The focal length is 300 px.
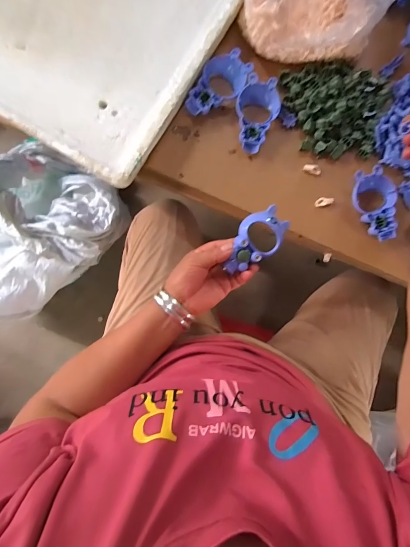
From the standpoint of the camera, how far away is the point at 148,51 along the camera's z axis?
43.0cm

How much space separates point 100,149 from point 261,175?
0.231 m

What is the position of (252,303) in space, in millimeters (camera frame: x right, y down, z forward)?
(136, 86, 870)

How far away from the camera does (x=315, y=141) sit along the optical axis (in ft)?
1.454

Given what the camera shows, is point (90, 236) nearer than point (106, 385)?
No

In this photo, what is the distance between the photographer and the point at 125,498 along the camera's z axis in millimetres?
194

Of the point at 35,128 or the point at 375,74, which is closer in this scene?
the point at 35,128

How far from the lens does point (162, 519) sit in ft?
0.610

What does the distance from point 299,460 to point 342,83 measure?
0.496 m

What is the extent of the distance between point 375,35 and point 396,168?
212mm

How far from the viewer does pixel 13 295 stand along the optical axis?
2.232ft

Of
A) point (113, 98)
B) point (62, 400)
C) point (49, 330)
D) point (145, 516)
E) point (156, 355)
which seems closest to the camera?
point (145, 516)

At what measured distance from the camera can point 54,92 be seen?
0.417m

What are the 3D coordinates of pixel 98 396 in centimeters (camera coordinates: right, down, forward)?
(-12.3, 14.1, 35.1)

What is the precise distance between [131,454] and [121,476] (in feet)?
0.050

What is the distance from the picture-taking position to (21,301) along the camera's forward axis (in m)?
0.696

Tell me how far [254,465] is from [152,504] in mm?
76

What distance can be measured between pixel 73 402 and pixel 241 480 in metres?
0.214

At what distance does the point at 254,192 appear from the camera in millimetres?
449

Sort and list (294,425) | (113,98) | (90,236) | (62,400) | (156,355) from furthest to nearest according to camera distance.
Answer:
(90,236)
(113,98)
(156,355)
(62,400)
(294,425)

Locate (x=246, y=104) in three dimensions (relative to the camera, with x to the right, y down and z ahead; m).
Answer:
(0.059, -0.244, 0.441)

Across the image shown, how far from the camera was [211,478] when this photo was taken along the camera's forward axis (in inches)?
8.34

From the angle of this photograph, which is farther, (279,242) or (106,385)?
(279,242)
